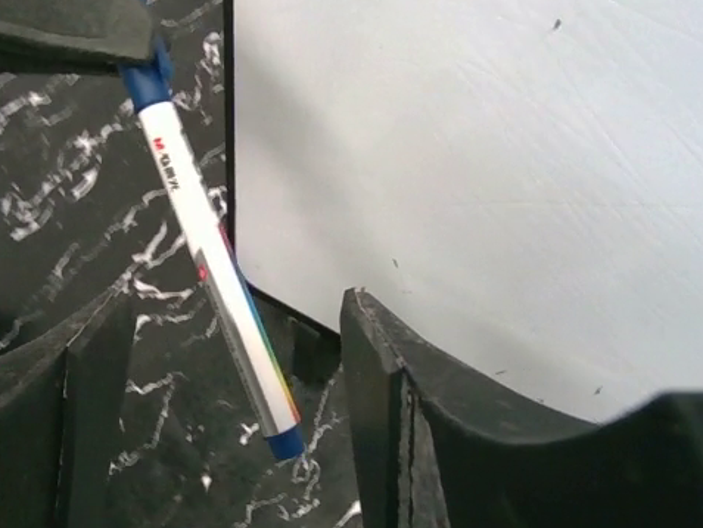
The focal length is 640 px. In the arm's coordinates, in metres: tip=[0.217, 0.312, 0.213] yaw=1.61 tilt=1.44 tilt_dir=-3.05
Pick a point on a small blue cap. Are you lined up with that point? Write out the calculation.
Small blue cap: at (286, 444)
Going straight down, the gripper lands at: (258, 329)
Error right in the picture ≈ 0.000 m
Error up in the picture ≈ -0.024 m
Picture right, in the arm's axes = (cos(yaw), sin(yaw)) = (cos(1.61), sin(1.61)) = (-0.039, 0.999)
Picture up, in the arm's axes = (-sin(yaw), cos(yaw)) = (-0.999, -0.039)
Move = error right · picture right + error up · picture up = 0.000 · (-0.039, 0.999) + (-0.024) · (-0.999, -0.039) = (0.024, 0.001) m
Goal = tip + move = (0.217, 0.312) + (0.024, 0.001) = (0.241, 0.313) m
Length of the move = √(0.024² + 0.001²) = 0.024 m
Lined up (within 0.02 m)? 0.024 ≥ 0.02, so no
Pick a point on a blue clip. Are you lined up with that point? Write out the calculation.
Blue clip: at (148, 78)
Going straight down, the gripper lands at: (258, 329)
Error right in the picture ≈ -0.017 m
Error up in the picture ≈ 0.060 m
Picture right, in the arm's axes = (cos(yaw), sin(yaw)) = (cos(1.61), sin(1.61)) = (-0.039, 0.999)
Picture up, in the arm's axes = (-sin(yaw), cos(yaw)) = (-0.999, -0.039)
Move = error right · picture right + error up · picture up = -0.017 · (-0.039, 0.999) + 0.060 · (-0.999, -0.039) = (-0.059, -0.019) m
Goal = tip + move = (0.217, 0.312) + (-0.059, -0.019) = (0.158, 0.293) m
Length of the move = √((-0.059)² + (-0.019)²) = 0.062 m
Lined up (within 0.02 m)? 0.062 ≥ 0.02, so no
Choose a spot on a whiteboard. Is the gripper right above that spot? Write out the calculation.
Whiteboard: at (563, 86)
Going straight down, the gripper lands at: (258, 329)
Error right in the picture ≈ 0.091 m
Error up in the picture ≈ 0.079 m
Picture right, in the arm's axes = (cos(yaw), sin(yaw)) = (cos(1.61), sin(1.61)) = (-0.039, 0.999)
Picture up, in the arm's axes = (-sin(yaw), cos(yaw)) = (-0.999, -0.039)
Move = error right · picture right + error up · picture up = 0.091 · (-0.039, 0.999) + 0.079 · (-0.999, -0.039) = (-0.082, 0.088) m
Goal = tip + move = (0.217, 0.312) + (-0.082, 0.088) = (0.135, 0.400) m
Length of the move = √((-0.082)² + 0.088²) = 0.120 m
Lined up (within 0.02 m)? 0.120 ≥ 0.02, so no
